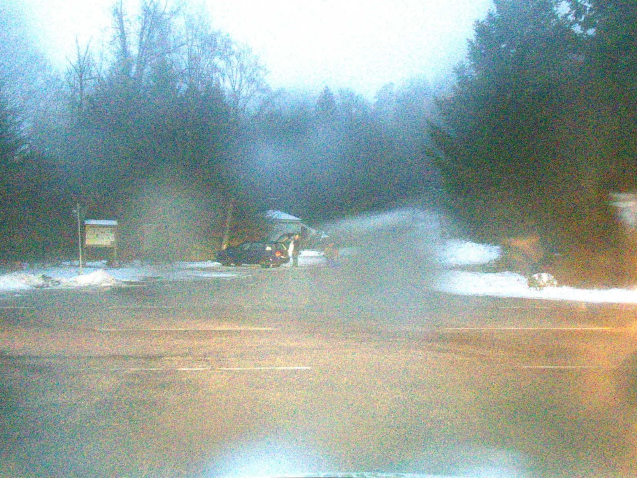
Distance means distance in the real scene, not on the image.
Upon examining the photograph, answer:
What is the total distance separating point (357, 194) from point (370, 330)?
58.5m

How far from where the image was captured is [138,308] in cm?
1407

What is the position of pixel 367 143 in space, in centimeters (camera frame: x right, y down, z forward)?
(521, -964, 6846)

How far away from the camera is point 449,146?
124ft

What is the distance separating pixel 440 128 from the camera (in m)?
39.8

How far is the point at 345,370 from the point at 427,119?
34004 mm

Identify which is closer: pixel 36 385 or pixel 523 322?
pixel 36 385

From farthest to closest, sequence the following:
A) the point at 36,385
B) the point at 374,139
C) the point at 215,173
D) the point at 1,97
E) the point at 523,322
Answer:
1. the point at 374,139
2. the point at 215,173
3. the point at 1,97
4. the point at 523,322
5. the point at 36,385

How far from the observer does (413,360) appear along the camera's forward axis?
8.18 metres

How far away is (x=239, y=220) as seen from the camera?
42566 millimetres

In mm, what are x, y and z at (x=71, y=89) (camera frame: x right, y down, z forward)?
(-12220, -7051, 31769)

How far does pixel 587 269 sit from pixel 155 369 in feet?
61.6

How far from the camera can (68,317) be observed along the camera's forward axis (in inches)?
481

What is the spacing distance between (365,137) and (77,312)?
57.1m

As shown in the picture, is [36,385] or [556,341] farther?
[556,341]

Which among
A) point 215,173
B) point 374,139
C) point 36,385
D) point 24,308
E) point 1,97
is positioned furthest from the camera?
point 374,139

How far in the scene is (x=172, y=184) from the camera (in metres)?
37.7

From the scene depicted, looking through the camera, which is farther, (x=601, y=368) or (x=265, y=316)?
(x=265, y=316)

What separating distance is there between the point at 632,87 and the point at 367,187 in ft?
131

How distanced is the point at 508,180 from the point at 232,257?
17.0 metres

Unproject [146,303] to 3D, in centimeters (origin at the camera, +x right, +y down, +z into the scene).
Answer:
(-403, 145, 1512)

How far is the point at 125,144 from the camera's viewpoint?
33817 mm

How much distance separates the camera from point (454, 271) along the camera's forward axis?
3404 cm
